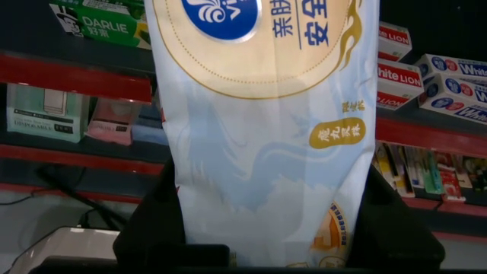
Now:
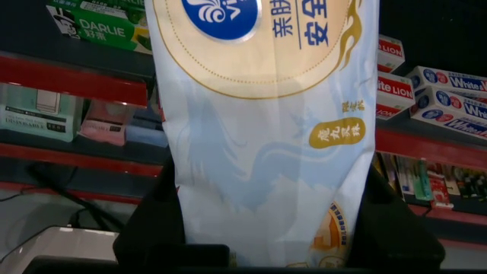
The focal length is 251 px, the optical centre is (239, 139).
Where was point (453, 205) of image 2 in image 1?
[465, 199]
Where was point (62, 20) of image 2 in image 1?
[65, 18]
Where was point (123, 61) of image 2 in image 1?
[127, 57]
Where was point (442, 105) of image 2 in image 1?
[452, 93]
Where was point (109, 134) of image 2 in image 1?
[116, 134]
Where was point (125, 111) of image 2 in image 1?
[130, 111]
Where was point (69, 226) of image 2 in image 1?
[79, 226]
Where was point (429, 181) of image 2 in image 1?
[440, 174]
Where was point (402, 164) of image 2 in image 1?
[411, 158]
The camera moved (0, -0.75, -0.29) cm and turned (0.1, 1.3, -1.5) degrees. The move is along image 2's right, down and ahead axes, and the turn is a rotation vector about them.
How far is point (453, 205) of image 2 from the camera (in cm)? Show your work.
Match in image 1: (465, 199)
Lens distortion: small
Without the rotation = (465, 199) rotated by (-0.1, -1.3, 1.5) degrees = (453, 204)
Disparity in y = 204 - 205 = -1 px, too small to triangulate
Depth by eye: about 85.4 cm
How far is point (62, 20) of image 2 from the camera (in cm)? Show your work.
Match in image 1: (65, 18)
Lens distortion: small
Without the rotation = (65, 18) rotated by (-0.1, -1.3, 1.5) degrees = (60, 12)
Disparity in y = 12 - 20 = -8 px, too small to triangulate
Depth by eye: about 30.3 cm
